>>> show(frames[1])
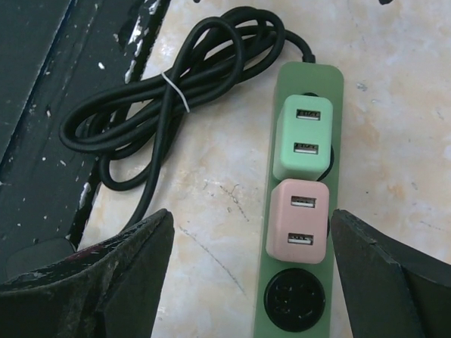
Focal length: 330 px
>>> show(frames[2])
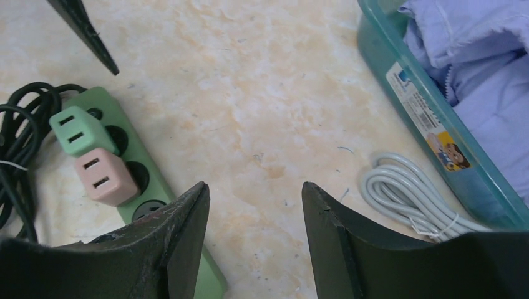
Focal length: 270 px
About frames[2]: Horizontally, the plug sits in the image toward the left.
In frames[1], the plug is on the right.
